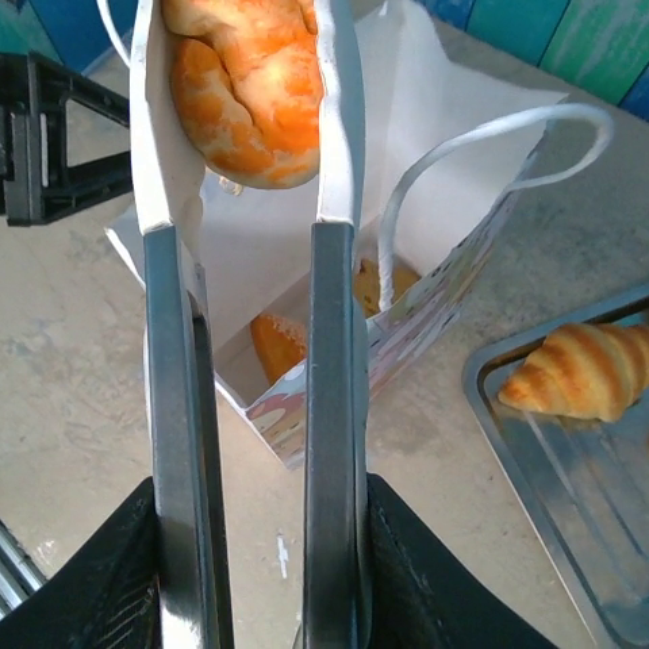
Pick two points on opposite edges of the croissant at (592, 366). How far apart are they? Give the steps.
True size ≈ 7.5 cm
Opposite edges: (591, 418), (593, 324)
Size in the image = √((593 − 591)² + (418 − 324)²) = 94 px
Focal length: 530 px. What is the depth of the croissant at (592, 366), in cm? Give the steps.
Depth = focal length × true size / size in the image = 530 × 7.5 / 94 = 42.3 cm
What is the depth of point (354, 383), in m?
0.085
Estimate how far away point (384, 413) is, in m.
0.463
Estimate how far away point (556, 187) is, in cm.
51.8
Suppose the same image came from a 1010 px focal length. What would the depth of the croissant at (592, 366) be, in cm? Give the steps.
Depth = focal length × true size / size in the image = 1010 × 7.5 / 94 = 80.6 cm
